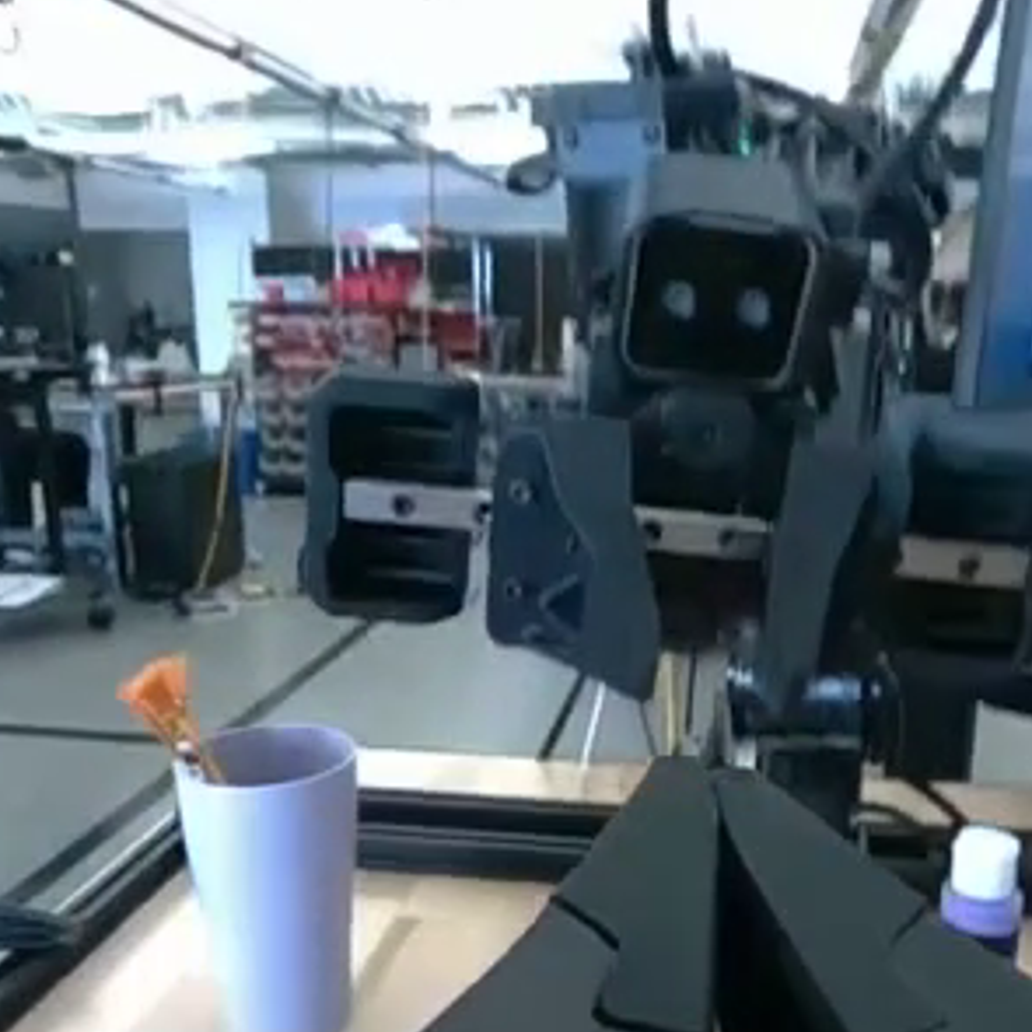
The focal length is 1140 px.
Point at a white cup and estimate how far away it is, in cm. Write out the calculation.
Pixel: (271, 879)
Opposite edges: (194, 883), (351, 883)
Size in pixels = 351 - 194 = 157 px
Actual size ≈ 6.4 cm
Depth = focal length × actual size / size in pixels = 1140 × 6.4 / 157 = 46.5 cm
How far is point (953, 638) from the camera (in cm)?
28.7
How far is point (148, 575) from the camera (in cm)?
433.8
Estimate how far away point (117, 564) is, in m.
4.244
